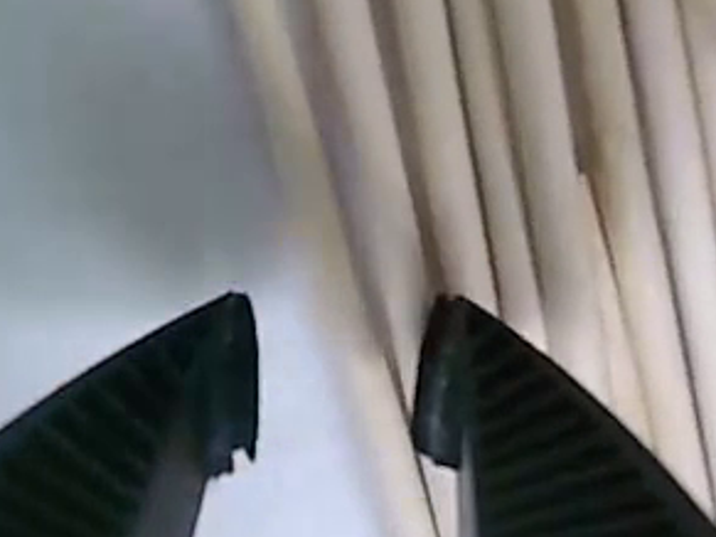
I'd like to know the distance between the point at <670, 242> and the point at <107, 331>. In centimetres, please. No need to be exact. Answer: 7 cm
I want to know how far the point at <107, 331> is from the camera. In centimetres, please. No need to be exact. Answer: 13 cm
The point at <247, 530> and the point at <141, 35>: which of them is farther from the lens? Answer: The point at <247, 530>
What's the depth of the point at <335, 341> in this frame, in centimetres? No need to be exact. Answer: 14 cm
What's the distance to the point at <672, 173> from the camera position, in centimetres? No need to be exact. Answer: 13 cm
